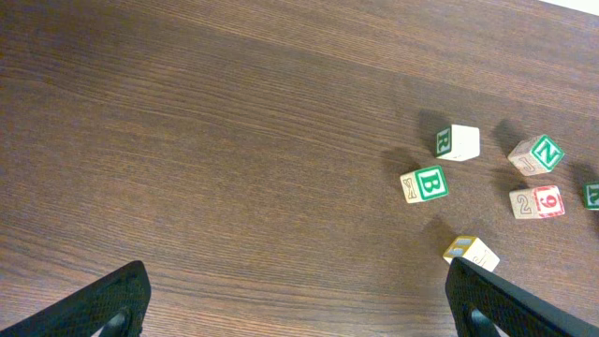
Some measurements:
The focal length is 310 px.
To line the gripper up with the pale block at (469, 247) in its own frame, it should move 16.2 centimetres to the right and 12.2 centimetres down.
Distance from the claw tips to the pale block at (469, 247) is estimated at 25.6 centimetres.
